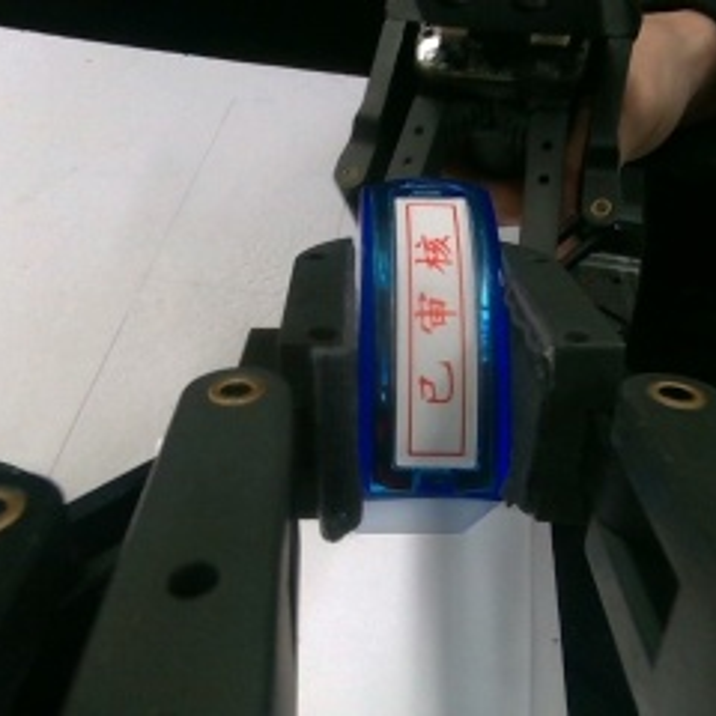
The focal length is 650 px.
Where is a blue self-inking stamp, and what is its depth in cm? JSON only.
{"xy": [434, 383], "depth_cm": 9.7}
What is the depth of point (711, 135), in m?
0.291
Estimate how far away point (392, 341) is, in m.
0.099
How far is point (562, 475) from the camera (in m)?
0.091
